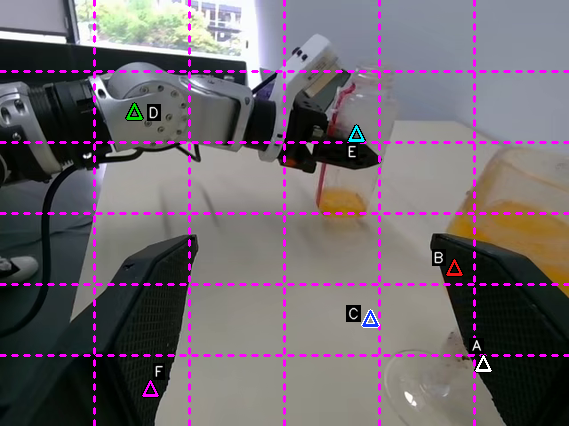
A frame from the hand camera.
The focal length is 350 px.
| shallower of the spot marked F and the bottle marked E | the spot marked F |
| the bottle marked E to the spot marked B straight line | 26.0 cm |
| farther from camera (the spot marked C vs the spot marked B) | the spot marked C |
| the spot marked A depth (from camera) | 8.0 cm |
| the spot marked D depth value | 26.2 cm |
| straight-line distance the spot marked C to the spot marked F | 24.8 cm |
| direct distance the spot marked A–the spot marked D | 26.6 cm |
